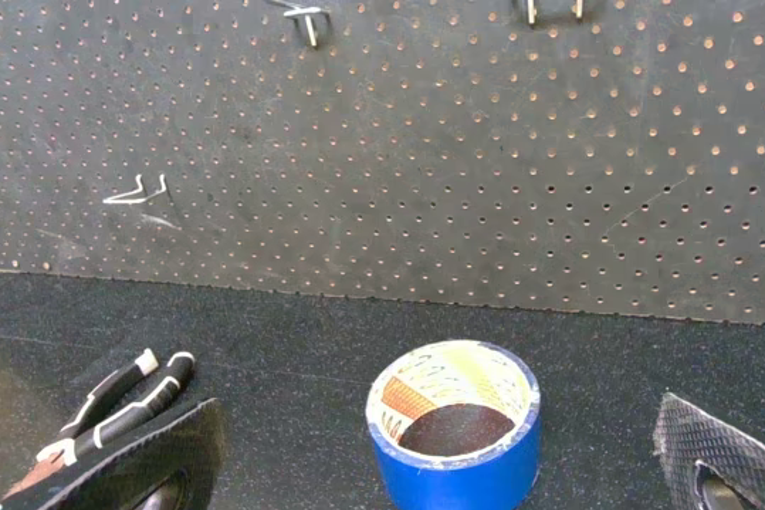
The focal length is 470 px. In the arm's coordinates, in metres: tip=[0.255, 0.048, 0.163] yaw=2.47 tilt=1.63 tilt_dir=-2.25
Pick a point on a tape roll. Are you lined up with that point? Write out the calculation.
Tape roll: pixel (457, 374)
Going straight down, the gripper lands: below the image
Error right in the image: about -0.012 m
Error up in the image: about 0.141 m
Image right, in the arm's axes = (cos(yaw), sin(yaw)) = (cos(2.47), sin(2.47)) = (-0.783, 0.622)
Image up, in the arm's axes = (-sin(yaw), cos(yaw)) = (-0.622, -0.783)
Move = error right * image right + error up * image up = -0.012 * (-0.783, 0.622) + 0.141 * (-0.622, -0.783) = (-0.078, -0.118) m
New position = tip + move = (0.255, 0.048) + (-0.078, -0.118) = (0.177, -0.070) m
Distance to move = sqrt((-0.078)^2 + (-0.118)^2) = 0.141 m
Lined up (within 0.02 m)? 0.141 >= 0.02, so no
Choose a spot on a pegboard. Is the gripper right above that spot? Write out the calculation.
Pegboard: pixel (623, 161)
Going straight down, the gripper lands: below the image
Error right in the image: about 0.108 m
Error up in the image: about 0.252 m
Image right, in the arm's axes = (cos(yaw), sin(yaw)) = (cos(2.47), sin(2.47)) = (-0.783, 0.622)
Image up, in the arm's axes = (-sin(yaw), cos(yaw)) = (-0.622, -0.783)
Move = error right * image right + error up * image up = 0.108 * (-0.783, 0.622) + 0.252 * (-0.622, -0.783) = (-0.241, -0.130) m
New position = tip + move = (0.255, 0.048) + (-0.241, -0.130) = (0.014, -0.082) m
Distance to move = sqrt((-0.241)^2 + (-0.130)^2) = 0.274 m
Lined up (within 0.02 m)? 0.274 >= 0.02, so no
